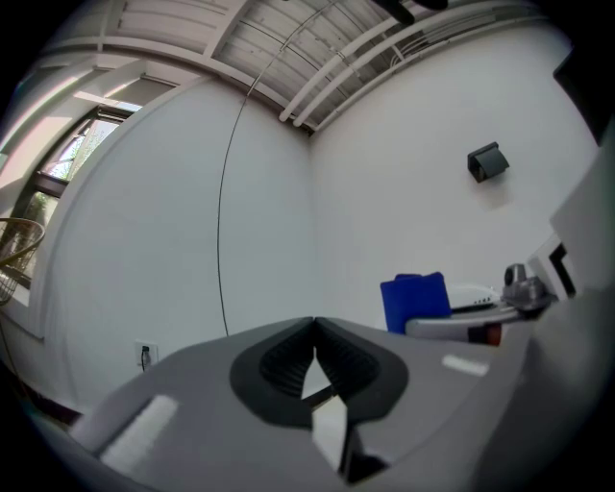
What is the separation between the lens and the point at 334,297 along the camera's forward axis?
90.3 cm

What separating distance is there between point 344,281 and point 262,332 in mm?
859

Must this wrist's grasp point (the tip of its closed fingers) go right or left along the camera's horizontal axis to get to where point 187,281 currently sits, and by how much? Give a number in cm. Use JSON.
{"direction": "left", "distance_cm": 49.9}

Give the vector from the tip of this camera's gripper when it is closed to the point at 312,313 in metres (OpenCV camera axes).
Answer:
(0.015, 0.369, 0.738)

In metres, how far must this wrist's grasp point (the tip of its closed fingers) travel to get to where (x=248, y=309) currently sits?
0.626

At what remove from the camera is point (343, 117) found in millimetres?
1269

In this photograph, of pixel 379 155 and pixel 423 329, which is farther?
pixel 379 155

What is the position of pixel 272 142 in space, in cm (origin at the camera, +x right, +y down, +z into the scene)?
(-32.7, -92.3, 111.7)

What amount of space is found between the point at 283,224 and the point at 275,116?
1.400m

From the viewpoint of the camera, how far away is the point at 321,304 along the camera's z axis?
91.9cm

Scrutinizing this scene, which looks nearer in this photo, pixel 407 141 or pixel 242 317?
pixel 242 317

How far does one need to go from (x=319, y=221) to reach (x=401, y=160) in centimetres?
73.3

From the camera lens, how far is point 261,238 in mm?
782

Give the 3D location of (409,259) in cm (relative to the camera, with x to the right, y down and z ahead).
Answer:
(51.1, 7.2, 64.9)

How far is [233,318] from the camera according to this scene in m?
0.552

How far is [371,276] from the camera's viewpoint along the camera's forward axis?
2.543ft

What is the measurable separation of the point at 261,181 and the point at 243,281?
0.661 meters

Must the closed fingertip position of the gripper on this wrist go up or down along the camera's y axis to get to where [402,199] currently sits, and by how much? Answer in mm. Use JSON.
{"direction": "up", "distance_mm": 323}

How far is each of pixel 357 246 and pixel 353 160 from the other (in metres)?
0.718

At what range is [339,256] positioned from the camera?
0.953 m

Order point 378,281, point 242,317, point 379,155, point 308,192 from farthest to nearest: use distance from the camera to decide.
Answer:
point 308,192
point 379,155
point 378,281
point 242,317

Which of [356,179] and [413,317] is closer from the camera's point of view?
[413,317]

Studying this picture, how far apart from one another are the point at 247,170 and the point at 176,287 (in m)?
0.783

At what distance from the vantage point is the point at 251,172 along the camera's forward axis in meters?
0.865

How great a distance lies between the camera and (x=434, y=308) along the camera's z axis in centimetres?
10.8

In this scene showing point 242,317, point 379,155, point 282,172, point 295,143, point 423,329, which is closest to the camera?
point 423,329

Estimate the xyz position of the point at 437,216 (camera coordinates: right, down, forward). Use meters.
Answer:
(0.652, -0.148, 0.587)
